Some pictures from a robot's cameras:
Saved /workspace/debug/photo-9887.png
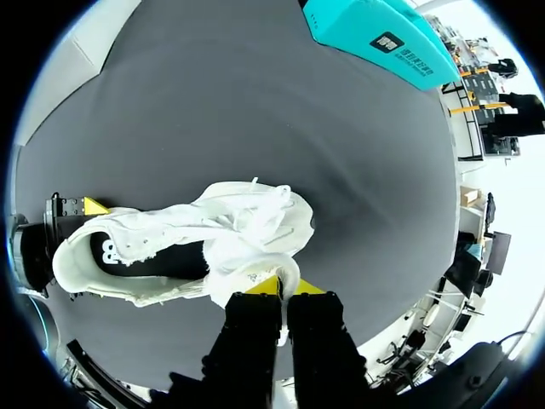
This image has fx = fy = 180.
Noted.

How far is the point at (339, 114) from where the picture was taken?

24.2 centimeters, roughly.

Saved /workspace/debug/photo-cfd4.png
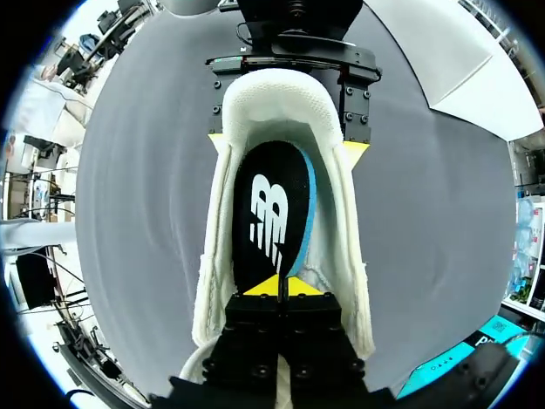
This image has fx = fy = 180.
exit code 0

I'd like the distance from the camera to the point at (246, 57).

Around 10.3 centimeters.

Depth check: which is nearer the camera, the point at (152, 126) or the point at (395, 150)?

The point at (395, 150), by the look of it.

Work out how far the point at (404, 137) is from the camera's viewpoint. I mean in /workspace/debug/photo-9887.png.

30.2 centimeters from the camera.

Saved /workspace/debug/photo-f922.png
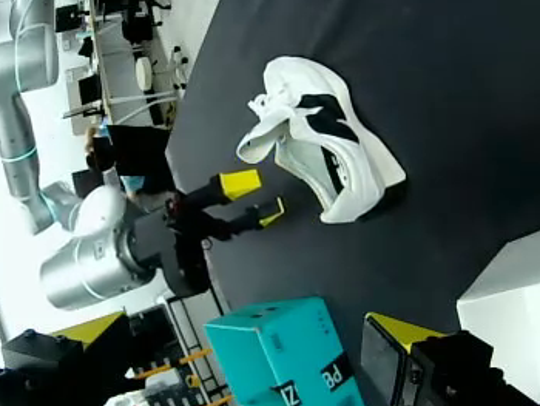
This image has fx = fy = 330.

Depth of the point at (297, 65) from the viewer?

Approximately 45.9 centimeters.

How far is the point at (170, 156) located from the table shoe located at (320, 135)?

Close to 96.1 centimeters.

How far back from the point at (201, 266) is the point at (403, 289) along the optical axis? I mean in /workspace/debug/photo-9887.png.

The point at (403, 289) sits 15.8 centimeters further back.

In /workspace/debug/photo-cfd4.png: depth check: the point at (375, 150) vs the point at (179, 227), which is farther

Probably the point at (179, 227).

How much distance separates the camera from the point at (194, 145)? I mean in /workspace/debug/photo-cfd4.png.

18.2 centimeters or so.

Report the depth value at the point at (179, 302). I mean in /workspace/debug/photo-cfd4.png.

Roughly 17.9 centimeters.

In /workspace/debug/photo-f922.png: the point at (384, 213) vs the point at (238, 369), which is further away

The point at (238, 369).

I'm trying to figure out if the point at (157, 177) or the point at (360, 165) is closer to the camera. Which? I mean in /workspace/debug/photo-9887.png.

It's the point at (157, 177).

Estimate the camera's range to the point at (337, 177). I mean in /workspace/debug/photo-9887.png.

It's 24.9 centimeters away.

